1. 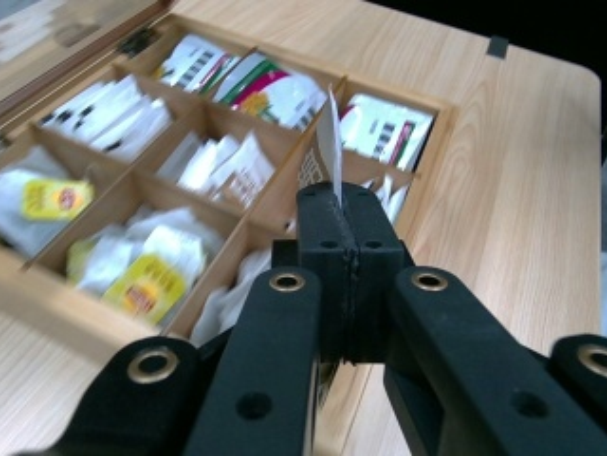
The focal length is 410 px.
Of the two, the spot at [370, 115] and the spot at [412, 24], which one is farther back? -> The spot at [412, 24].
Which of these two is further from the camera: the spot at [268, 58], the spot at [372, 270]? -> The spot at [268, 58].
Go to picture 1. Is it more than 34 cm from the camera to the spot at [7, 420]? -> Nope.
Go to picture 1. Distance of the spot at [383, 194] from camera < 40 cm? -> Yep.
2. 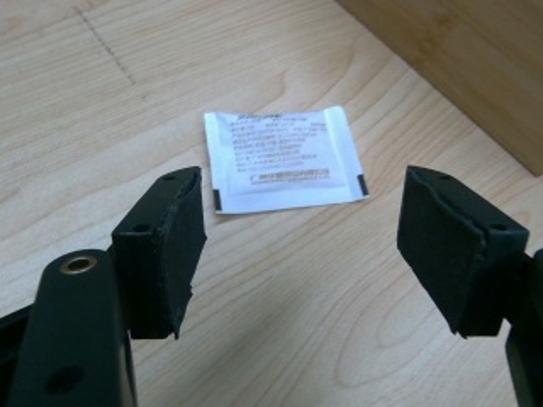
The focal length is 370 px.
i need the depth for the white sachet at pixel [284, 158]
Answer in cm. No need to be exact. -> About 17 cm.
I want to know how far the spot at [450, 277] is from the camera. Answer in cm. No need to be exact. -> About 8 cm.
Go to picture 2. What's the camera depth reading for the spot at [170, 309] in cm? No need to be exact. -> About 8 cm.
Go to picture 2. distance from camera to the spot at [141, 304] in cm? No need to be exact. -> About 8 cm.
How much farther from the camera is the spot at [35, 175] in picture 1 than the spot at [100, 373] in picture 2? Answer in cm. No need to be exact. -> 17 cm.
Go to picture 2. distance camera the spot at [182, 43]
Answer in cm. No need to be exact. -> About 19 cm.
